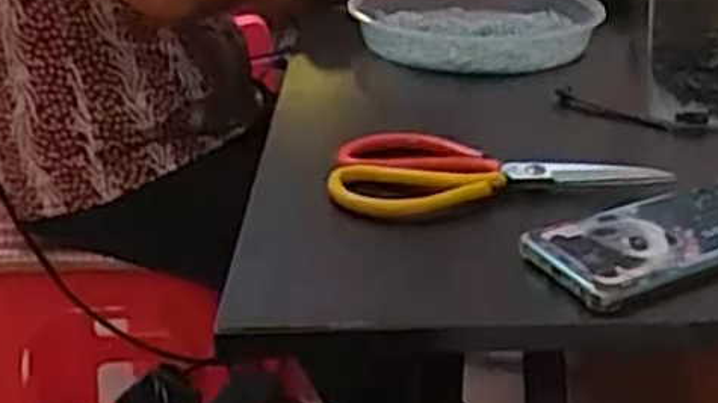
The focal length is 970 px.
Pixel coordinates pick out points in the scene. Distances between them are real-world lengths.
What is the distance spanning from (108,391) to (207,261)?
0.594 meters

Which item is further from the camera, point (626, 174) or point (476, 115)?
point (476, 115)

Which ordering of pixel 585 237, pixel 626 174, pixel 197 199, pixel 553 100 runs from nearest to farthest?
pixel 585 237
pixel 626 174
pixel 553 100
pixel 197 199

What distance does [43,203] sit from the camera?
3.583 feet

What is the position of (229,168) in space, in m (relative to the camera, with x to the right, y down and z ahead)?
(-0.139, -0.037, 1.089)

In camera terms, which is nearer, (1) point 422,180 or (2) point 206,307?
(1) point 422,180

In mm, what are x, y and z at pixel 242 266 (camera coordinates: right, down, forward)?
(-75, 42, 664)

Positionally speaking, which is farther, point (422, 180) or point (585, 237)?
point (422, 180)

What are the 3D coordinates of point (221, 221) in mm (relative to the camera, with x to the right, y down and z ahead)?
(-141, 20, 1051)

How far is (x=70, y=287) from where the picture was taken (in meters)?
1.138

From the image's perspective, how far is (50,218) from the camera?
1094mm

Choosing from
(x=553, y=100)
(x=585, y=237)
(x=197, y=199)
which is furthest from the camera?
(x=197, y=199)

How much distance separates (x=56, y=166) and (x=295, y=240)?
493mm

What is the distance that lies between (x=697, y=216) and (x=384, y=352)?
0.692ft

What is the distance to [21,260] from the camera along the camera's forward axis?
1.140 m

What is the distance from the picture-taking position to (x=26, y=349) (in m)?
1.451

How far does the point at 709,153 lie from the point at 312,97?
33.4 cm

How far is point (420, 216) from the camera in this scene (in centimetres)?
59.9

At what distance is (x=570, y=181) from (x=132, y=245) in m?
0.612

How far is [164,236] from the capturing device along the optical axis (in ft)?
3.557

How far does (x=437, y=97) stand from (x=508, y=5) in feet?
0.776

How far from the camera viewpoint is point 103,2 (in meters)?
1.048

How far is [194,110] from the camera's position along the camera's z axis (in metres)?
1.106
